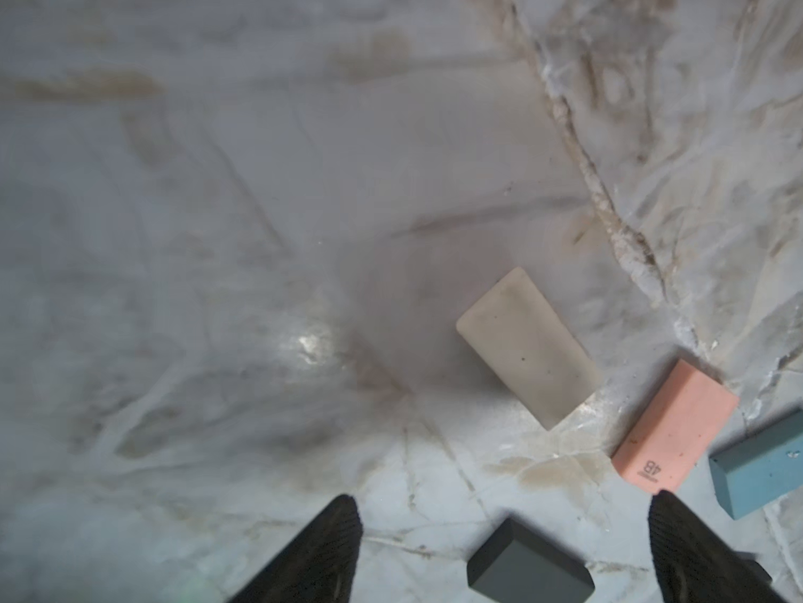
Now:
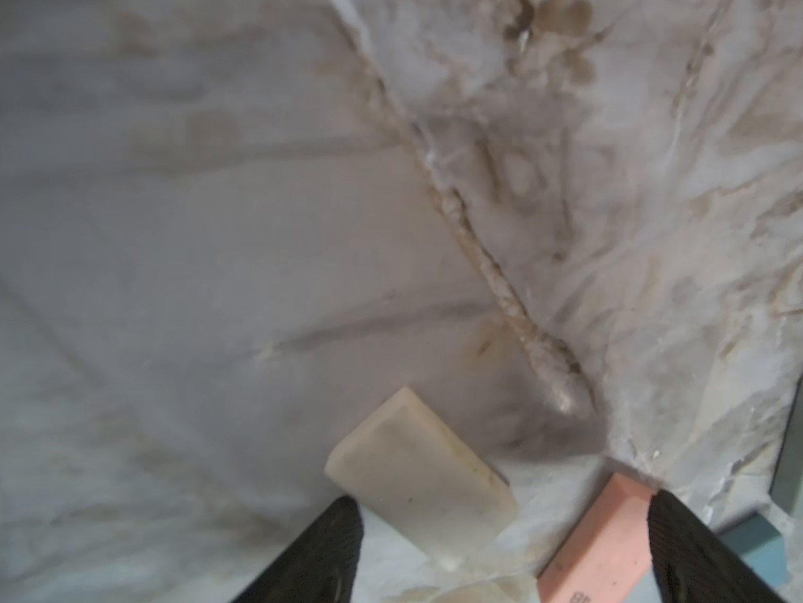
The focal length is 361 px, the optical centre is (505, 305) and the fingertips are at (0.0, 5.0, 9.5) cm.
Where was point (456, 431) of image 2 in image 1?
[555, 309]
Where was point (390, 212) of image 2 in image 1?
[514, 115]
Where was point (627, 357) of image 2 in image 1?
[692, 251]
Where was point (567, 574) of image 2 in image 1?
[641, 445]
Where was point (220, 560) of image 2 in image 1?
[361, 419]
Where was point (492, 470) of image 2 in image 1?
[581, 348]
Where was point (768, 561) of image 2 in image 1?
out of view
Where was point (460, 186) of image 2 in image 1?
[567, 94]
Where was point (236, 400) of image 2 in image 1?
[386, 273]
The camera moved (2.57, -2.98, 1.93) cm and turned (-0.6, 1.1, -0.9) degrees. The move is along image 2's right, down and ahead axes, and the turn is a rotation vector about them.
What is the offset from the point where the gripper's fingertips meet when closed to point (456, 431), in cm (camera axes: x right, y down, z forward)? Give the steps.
In image 1: (555, 309)
Lens distortion: small
Without the rotation = (555, 309) rotated by (0.6, -1.1, 0.9) degrees = (548, 306)
Shift in y = 306 - 431 = -125 px
Pixels from centre = 306 - 305 = 1 px
Depth = (focal length * move down - pixels from centre * move ahead) / shift = (361 * (-2.98) - 1 * 1.93) / (-125) = (-1075.78 - 1.93) / (-125) = -1077.71 / (-125) = 8.6 cm
Right of the camera ≈ -1.2 cm
Down from the camera ≈ 2.8 cm
Offset = (right, down, depth) - fingertips = (-1.2, 2.8, 8.6) - (0.0, 5.0, 9.5) = (-1.2, -2.2, -0.9) cm
Between the fingers? no
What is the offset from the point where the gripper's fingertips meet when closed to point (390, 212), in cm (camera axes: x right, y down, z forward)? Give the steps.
In image 1: (514, 115)
Lens distortion: small
Without the rotation = (514, 115) rotated by (0.6, -1.1, 0.9) degrees = (510, 110)
Shift in x = 510 - 390 = 120 px
Pixels from centre = 510 - 505 = 5 px
Depth = (focal length * move right - pixels from centre * move ahead) / shift = (361 * 2.57 - 5 * 1.93) / 120 = (927.77 - 9.65) / 120 = 918.12 / 120 = 7.7 cm
Right of the camera ≈ -2.4 cm
Down from the camera ≈ -1.8 cm
Offset = (right, down, depth) - fingertips = (-2.4, -1.8, 7.7) - (0.0, 5.0, 9.5) = (-2.4, -6.8, -1.8) cm
Between the fingers? no
